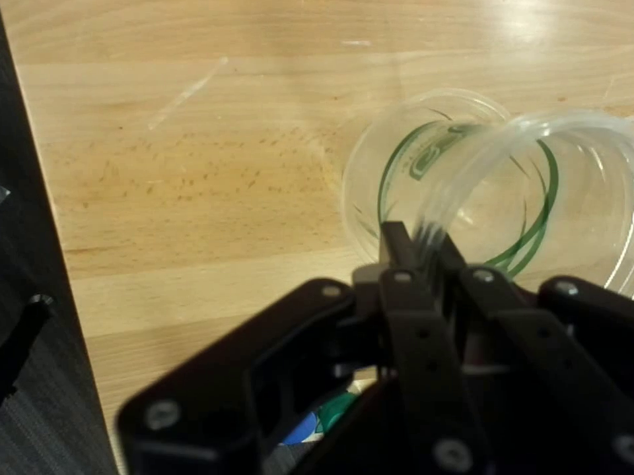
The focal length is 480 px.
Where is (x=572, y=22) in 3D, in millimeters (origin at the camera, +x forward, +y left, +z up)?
(304, -163, 137)

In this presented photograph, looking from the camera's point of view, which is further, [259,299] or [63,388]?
[63,388]

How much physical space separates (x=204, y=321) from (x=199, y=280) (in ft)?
0.096

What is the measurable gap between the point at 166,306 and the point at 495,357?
0.812 ft

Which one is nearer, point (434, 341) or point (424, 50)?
point (434, 341)

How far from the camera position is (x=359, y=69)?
0.940 ft

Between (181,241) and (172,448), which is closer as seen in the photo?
(172,448)

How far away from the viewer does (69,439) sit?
124.8 cm

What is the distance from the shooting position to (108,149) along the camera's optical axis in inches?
10.82

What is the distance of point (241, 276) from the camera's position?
314mm

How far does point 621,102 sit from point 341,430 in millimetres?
352

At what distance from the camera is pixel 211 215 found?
29.7 centimetres

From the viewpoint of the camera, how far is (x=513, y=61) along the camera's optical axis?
30.4 cm

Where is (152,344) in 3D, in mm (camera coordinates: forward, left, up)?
(316, 106, -69)

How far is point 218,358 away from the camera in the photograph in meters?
0.095

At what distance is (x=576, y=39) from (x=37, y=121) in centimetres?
32.6

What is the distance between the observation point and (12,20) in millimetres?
250

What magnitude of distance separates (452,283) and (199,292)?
8.46 inches

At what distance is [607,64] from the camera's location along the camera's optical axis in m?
0.319

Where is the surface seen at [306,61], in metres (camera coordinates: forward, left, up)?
(0.279, 0.006, 0.102)

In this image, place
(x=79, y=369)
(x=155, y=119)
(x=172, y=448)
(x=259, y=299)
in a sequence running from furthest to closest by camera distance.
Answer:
(x=79, y=369)
(x=259, y=299)
(x=155, y=119)
(x=172, y=448)

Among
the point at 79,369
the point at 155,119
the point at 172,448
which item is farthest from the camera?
the point at 79,369

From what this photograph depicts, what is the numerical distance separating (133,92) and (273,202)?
0.323 feet
